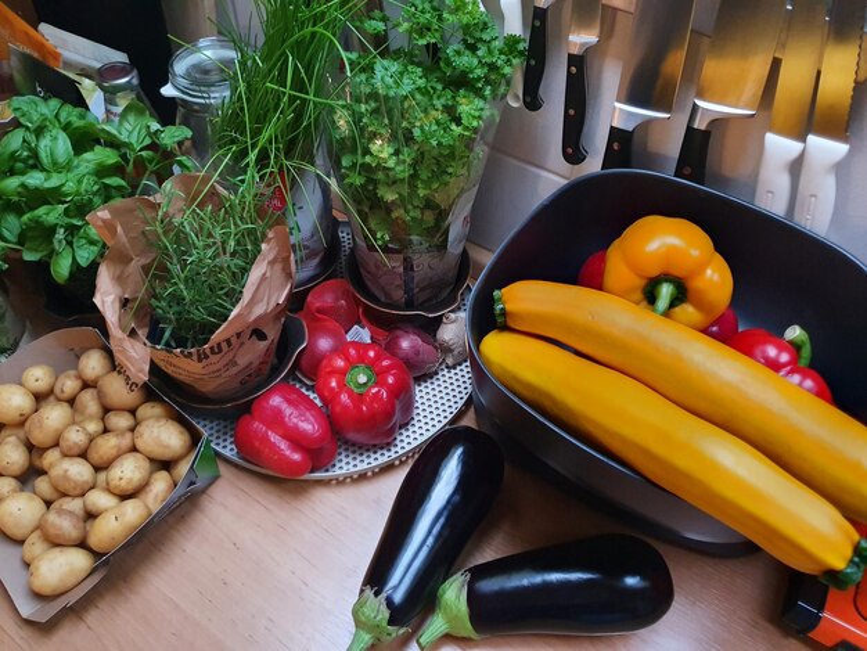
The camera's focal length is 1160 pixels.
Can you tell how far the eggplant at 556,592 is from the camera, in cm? 90.4 centimeters.
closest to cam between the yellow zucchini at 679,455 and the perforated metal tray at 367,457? The yellow zucchini.
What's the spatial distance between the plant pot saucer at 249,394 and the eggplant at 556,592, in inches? 12.7 inches.
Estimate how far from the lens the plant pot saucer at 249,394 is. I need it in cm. 102.8 centimeters.
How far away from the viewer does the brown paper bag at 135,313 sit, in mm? 975 millimeters.
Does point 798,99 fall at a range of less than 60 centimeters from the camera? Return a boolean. False
